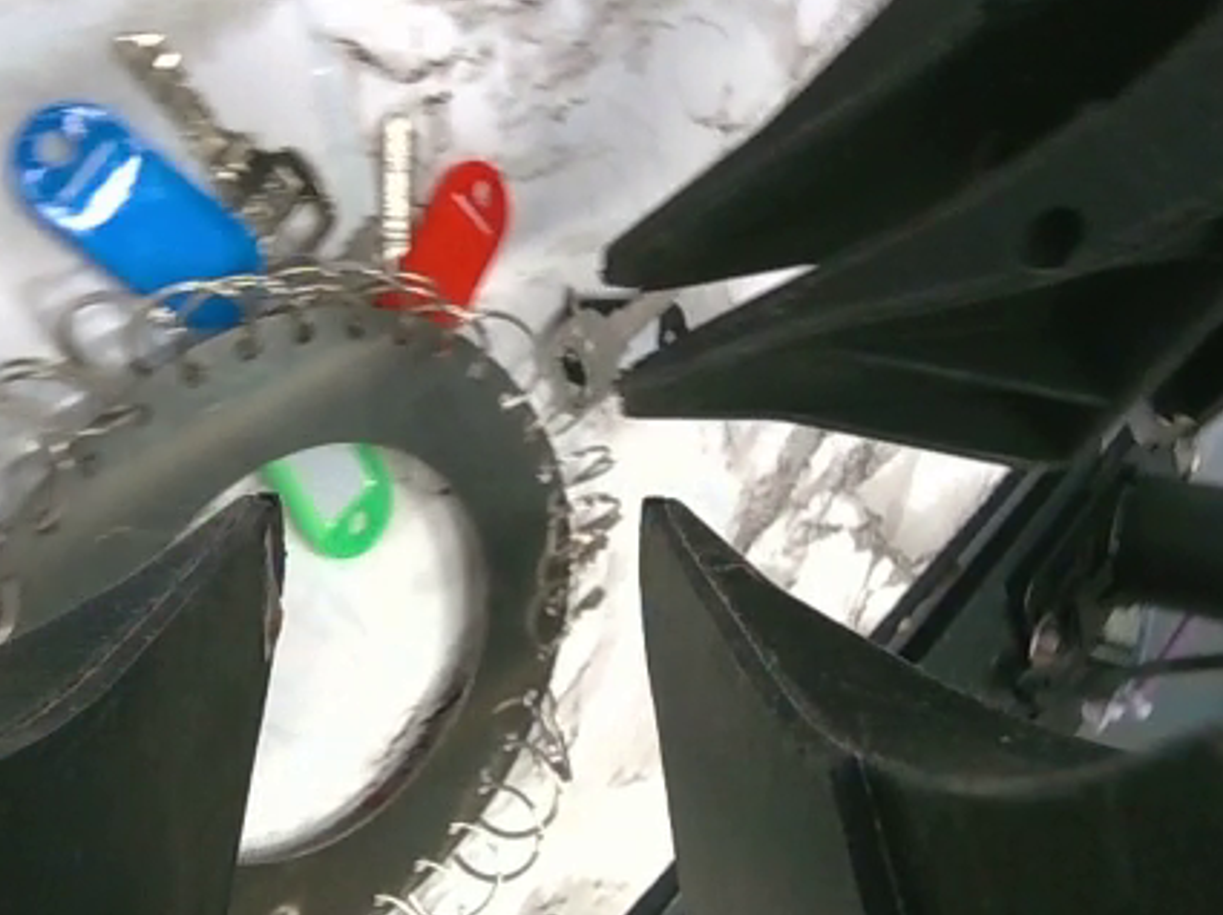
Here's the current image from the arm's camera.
**Question:** Relative to the blue tag at pixel <99, 188>, which way is the red tag at pixel <461, 225> in the photo: right or left?
**Answer:** right

**Question:** To be centred horizontally in the shot, must the green tag at pixel <335, 490> move to the right or to the left?
**Answer:** right

**Question:** Given a maximum jaw aperture of 0.4 inches, is the blue tag at pixel <99, 188> narrow enough to be grasped between the jaws?
**Answer:** no

